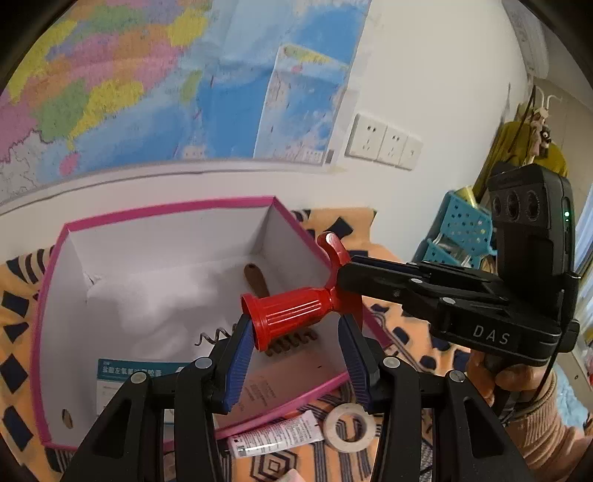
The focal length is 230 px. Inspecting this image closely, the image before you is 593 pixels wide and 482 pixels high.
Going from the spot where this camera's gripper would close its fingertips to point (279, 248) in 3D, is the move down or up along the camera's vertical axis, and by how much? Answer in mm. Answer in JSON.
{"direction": "up", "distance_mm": 52}

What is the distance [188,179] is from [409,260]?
0.87 m

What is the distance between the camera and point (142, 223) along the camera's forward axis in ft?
0.74

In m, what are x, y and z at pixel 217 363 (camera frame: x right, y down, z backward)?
(-0.030, 0.038, -0.076)

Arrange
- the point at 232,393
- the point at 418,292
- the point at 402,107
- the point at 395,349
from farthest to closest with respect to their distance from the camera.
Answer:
the point at 402,107 → the point at 395,349 → the point at 418,292 → the point at 232,393

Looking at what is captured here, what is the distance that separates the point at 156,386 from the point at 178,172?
0.28 meters

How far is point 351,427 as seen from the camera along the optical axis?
19.6cm

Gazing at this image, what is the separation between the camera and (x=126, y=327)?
0.21 metres

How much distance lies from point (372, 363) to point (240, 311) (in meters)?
0.23

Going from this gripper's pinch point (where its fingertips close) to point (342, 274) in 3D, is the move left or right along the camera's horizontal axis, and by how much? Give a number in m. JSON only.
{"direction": "right", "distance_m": 0.027}

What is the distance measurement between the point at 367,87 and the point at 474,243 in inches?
26.58

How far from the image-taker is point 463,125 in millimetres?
496

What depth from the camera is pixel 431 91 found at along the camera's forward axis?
360mm

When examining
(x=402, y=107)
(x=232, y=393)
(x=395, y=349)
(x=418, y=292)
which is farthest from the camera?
(x=402, y=107)

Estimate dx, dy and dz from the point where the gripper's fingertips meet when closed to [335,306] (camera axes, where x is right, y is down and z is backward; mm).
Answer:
(23, -7, -5)

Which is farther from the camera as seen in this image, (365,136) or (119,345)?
(365,136)

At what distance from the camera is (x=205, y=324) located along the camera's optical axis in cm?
25.1

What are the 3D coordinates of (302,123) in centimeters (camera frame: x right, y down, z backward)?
(0.8, -21.2, -30.7)

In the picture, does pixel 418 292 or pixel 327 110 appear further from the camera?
pixel 327 110

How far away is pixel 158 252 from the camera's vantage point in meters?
0.27

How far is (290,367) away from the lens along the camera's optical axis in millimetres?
234

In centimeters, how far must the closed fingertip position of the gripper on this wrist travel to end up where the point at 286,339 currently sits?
14.3

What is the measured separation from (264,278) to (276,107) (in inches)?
9.77

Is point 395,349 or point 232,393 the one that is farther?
point 395,349

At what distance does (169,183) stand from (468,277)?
350 mm

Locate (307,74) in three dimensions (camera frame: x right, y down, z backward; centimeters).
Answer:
(1.5, -27.2, -25.1)

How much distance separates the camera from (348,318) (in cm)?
10.7
